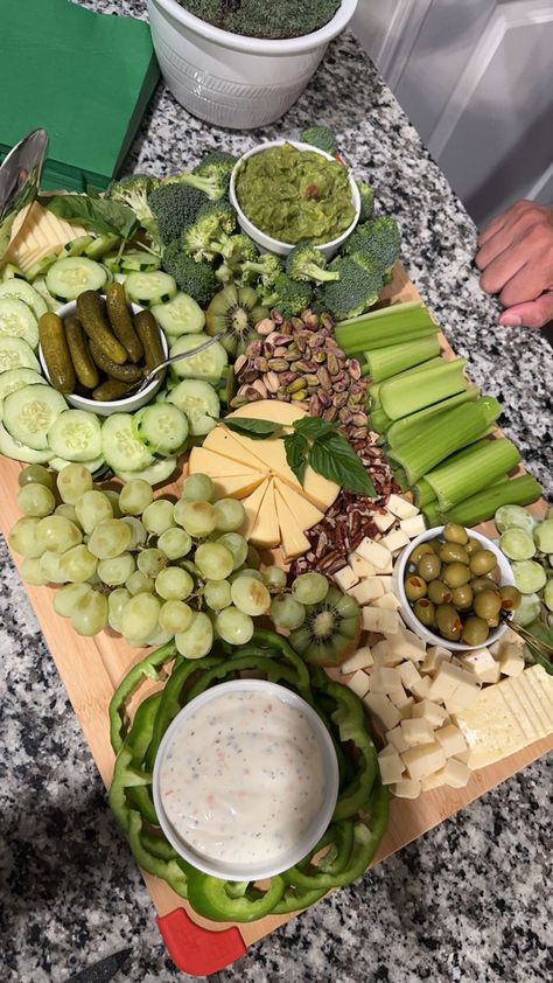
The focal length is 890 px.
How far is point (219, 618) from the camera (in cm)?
54.5
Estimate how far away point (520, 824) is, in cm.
62.3
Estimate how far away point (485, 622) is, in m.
0.595
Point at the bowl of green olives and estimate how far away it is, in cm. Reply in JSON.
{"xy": [455, 587], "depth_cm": 60.1}
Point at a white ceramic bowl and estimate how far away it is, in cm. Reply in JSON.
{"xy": [312, 829], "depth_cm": 51.5}
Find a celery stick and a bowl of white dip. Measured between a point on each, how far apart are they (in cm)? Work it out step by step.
Celery stick: pixel (471, 471), depth ≈ 64.7 cm
Bowl of white dip: pixel (246, 780), depth ≈ 51.8 cm
Offset in the image plane ≈ 24.2 cm
Depth offset = 64.7 − 51.8 = 12.9 cm
Distance = √(offset in the image plane² + depth offset²) = √(24.2² + 12.9²) = 27.4 cm
